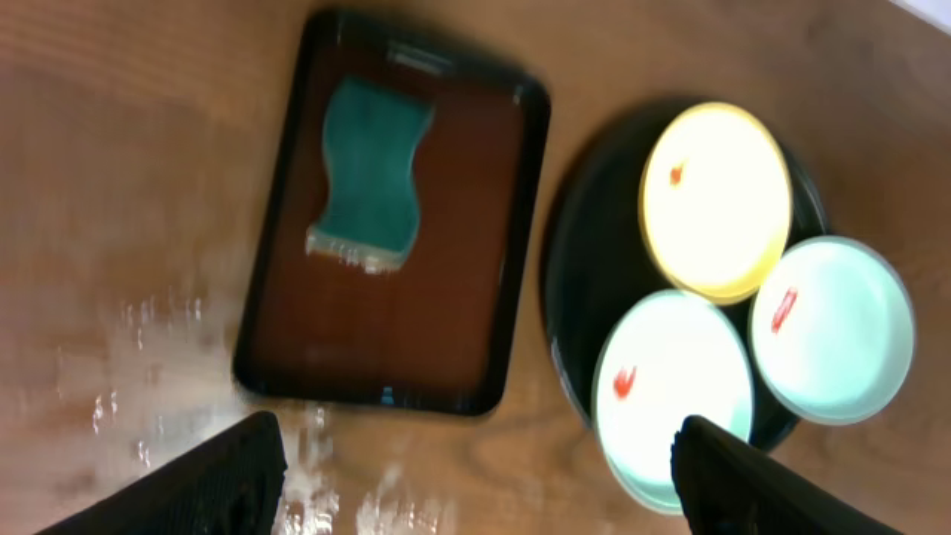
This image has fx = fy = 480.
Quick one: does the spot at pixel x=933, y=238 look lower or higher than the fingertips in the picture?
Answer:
higher
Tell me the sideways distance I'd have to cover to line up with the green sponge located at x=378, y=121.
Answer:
7.1 centimetres left
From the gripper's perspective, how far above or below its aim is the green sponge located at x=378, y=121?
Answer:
1.6 centimetres up
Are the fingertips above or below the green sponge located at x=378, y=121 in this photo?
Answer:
below
